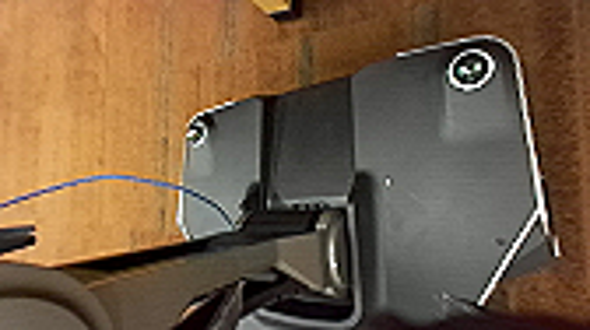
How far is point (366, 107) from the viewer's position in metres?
0.50

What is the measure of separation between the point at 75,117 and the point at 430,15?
1.64 meters

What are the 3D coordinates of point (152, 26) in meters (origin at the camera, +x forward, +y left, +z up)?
(1.277, 0.569, 0.560)

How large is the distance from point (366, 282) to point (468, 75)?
313mm

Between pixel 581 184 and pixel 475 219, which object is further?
pixel 581 184

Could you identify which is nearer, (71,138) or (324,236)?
(324,236)

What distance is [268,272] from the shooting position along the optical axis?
35.3 centimetres

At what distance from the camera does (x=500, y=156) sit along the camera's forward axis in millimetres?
394

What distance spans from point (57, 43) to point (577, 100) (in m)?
2.18

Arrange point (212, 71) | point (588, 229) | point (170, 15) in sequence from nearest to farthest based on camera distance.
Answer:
point (588, 229) < point (212, 71) < point (170, 15)

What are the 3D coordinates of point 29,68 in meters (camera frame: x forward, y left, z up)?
(1.882, 1.571, 0.575)

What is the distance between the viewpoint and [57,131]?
1658mm

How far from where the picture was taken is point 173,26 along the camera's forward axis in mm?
1207

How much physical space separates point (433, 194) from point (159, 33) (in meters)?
1.23

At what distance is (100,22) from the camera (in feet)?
4.90

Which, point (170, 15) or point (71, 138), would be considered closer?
point (170, 15)

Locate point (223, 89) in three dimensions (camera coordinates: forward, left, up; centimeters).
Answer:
(105.2, 23.6, 25.1)

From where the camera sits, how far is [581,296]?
56.7 centimetres

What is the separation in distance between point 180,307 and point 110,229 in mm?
1321

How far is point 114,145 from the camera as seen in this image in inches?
54.15

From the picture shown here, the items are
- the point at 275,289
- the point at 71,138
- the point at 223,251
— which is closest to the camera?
the point at 223,251

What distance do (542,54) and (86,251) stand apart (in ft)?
5.67

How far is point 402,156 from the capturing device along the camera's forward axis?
0.46 metres
